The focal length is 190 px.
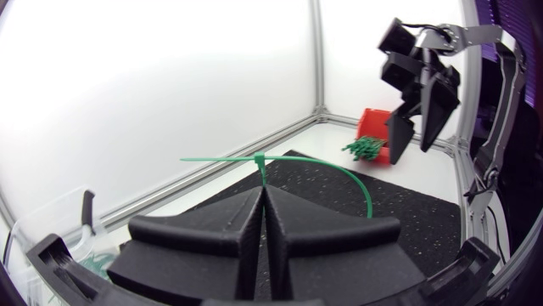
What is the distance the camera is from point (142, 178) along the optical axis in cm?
44.7

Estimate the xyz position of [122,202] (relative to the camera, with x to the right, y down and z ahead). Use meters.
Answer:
(-0.391, 0.177, 0.407)

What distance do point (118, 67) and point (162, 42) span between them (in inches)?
5.19

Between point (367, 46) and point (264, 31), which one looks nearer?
point (264, 31)

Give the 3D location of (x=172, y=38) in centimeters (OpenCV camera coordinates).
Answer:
(-23.9, -26.3, 41.7)

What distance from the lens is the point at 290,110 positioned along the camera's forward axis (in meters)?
0.83

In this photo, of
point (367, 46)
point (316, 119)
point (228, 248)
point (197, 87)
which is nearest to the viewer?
point (228, 248)

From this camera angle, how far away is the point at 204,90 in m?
0.53

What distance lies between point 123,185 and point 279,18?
2.576 ft

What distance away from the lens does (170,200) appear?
0.47 metres

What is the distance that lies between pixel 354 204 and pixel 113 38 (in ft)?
2.26

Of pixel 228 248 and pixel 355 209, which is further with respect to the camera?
pixel 355 209

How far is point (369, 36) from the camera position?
2.114 feet

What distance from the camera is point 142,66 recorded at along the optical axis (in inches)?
15.17

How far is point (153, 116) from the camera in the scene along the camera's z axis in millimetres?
442

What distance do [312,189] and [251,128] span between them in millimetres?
332

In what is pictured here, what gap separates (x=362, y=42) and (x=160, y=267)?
0.91m

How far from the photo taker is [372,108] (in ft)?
2.49

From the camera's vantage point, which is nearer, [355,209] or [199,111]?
[355,209]

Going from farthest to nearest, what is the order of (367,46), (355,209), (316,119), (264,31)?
(316,119), (367,46), (264,31), (355,209)

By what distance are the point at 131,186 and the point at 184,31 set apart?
1.469ft

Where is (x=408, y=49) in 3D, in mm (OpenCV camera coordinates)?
(227, -139, 214)

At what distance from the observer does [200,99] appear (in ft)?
1.74
